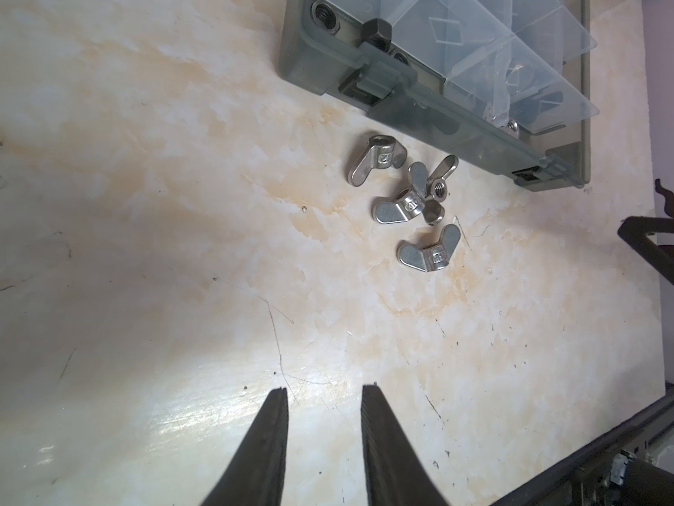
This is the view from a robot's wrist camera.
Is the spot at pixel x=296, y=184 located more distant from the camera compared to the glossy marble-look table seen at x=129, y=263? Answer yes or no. yes
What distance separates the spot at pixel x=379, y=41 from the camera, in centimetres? roughly 19.4 cm
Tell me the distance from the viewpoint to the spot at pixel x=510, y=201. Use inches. roughly 11.8 in
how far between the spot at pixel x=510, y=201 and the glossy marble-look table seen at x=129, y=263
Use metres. roughly 0.327 m
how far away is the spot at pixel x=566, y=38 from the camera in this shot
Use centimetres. roughly 27.8 cm
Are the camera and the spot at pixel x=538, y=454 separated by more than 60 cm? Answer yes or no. no
